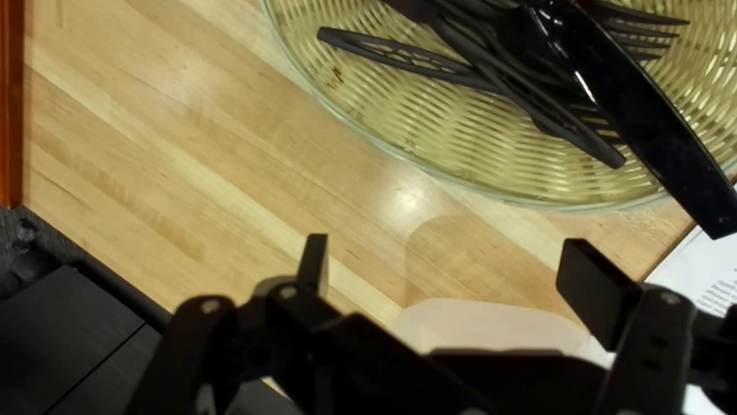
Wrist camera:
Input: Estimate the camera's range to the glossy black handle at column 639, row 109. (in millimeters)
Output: roughly 169 mm
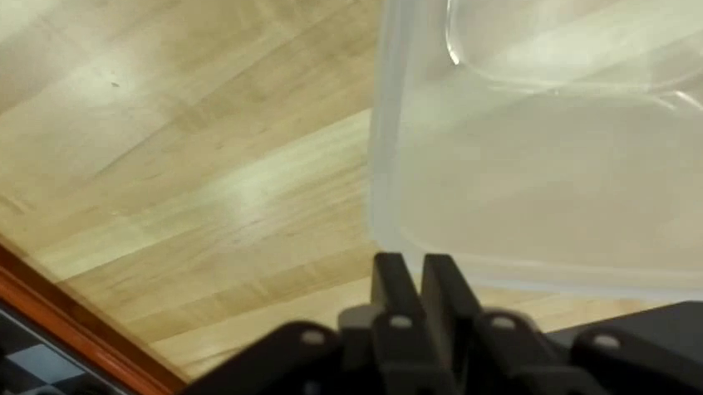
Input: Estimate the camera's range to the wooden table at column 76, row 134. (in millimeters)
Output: roughly 294 mm
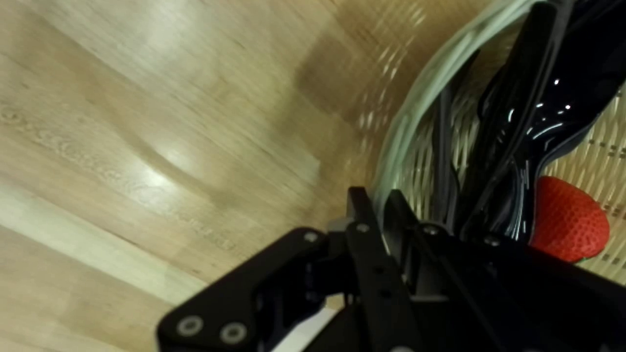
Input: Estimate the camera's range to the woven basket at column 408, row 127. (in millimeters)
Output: roughly 156 mm
